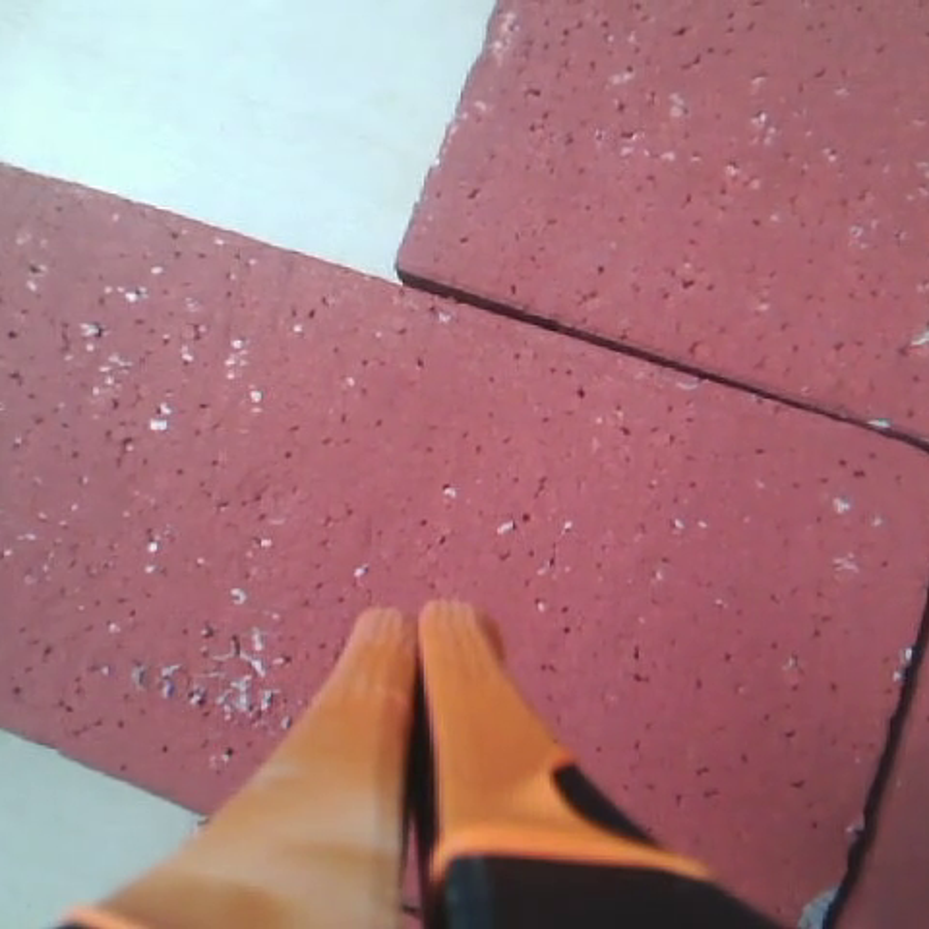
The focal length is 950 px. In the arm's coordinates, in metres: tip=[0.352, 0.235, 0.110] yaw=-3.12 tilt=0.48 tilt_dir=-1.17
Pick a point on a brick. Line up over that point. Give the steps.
Brick: at (144, 444)
Where the gripper would land: (488, 614)
Gap right in the image ≈ -0.076 m
Gap up in the image ≈ 0.035 m
Image right, in the arm's axes = (cos(yaw), sin(yaw)) = (cos(-3.12), sin(-3.12)) = (-1.000, -0.022)
Image up, in the arm's axes = (-sin(yaw), cos(yaw)) = (0.022, -1.000)
Move = gap right × image right + gap up × image up = -0.076 × (-1.000, -0.022) + 0.035 × (0.022, -1.000) = (0.077, -0.033) m
Target = tip + move = (0.352, 0.235) + (0.077, -0.033) = (0.429, 0.202) m
Length of the move = √(0.077² + (-0.033)²) = 0.084 m
Lined up before moving (within 0.02 m)? 0.084 ≥ 0.02, so no
